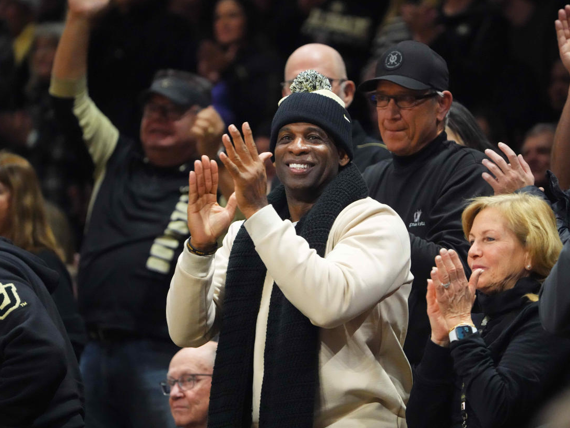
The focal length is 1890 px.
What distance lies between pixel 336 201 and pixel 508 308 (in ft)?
2.04

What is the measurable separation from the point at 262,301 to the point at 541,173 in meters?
4.07

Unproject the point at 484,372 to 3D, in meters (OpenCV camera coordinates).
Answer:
(0.57, 0.46, 5.44)

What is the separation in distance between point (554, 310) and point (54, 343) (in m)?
1.70

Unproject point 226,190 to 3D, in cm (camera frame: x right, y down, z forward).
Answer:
(-28, -11, 907)

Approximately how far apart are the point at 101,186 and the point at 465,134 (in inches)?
100

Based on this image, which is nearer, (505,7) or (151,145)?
(151,145)

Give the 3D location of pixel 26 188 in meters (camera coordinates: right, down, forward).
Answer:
(-1.23, -0.12, 9.05)

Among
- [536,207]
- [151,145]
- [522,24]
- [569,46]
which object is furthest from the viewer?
[522,24]

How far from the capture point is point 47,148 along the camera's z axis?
49.8 ft

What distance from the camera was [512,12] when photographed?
41.1 ft

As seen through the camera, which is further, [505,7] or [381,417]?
[505,7]

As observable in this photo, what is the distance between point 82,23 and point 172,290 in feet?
14.9

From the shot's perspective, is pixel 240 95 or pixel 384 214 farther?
pixel 240 95

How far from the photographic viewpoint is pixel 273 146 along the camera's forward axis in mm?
6180

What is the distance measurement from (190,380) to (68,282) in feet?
2.61

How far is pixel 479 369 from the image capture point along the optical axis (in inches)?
215

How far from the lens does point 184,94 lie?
33.6 ft

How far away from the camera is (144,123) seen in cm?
1027

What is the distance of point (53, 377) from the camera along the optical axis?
5939mm

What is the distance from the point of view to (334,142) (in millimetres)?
6082

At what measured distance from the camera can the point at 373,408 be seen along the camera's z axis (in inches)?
217

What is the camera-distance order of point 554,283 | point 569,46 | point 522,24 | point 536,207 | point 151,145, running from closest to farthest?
point 554,283 < point 536,207 < point 569,46 < point 151,145 < point 522,24
